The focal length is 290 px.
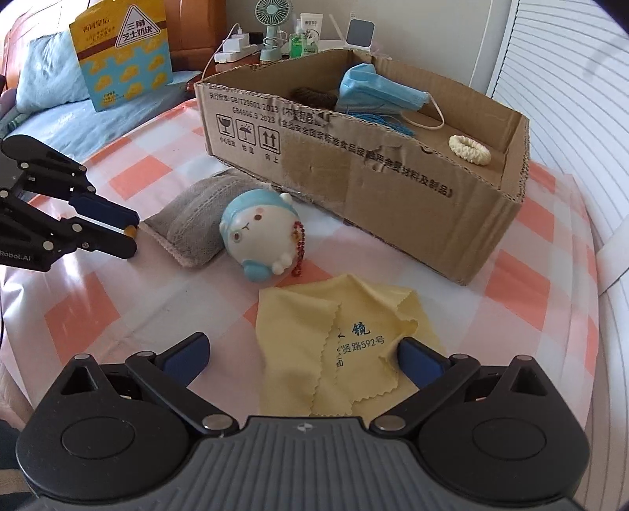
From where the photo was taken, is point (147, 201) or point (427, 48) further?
point (427, 48)

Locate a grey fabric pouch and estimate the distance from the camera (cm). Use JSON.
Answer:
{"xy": [196, 219], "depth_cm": 17.9}

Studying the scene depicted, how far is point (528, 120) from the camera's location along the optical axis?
0.729 feet

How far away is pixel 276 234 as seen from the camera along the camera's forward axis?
15.2 cm

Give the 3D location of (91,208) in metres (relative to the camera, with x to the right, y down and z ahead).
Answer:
(-0.159, -0.046, 0.173)

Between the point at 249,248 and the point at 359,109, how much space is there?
0.24 m

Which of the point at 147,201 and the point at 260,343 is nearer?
the point at 260,343

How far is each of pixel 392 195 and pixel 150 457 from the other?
6.52 inches

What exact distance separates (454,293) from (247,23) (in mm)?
1061

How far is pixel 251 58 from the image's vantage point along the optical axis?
68.1cm

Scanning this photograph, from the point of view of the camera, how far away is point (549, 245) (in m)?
0.20

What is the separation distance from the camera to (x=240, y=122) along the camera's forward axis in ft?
0.65

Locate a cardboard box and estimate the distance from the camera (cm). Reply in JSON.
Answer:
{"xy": [393, 188], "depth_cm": 15.9}

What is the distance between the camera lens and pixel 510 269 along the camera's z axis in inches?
7.29

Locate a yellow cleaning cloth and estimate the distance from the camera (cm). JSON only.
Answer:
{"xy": [337, 346], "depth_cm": 13.2}

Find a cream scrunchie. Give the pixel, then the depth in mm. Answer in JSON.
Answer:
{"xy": [469, 147], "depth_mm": 259}

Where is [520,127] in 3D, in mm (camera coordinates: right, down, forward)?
(246, -162, 236)

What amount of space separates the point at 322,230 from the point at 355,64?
0.29m

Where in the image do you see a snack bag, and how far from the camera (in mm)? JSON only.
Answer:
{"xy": [121, 51], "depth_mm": 464}

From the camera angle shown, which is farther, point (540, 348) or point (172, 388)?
point (540, 348)

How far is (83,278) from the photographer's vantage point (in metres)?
0.17

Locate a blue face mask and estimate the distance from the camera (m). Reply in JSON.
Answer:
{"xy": [377, 92], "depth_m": 0.255}

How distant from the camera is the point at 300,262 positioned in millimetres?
183
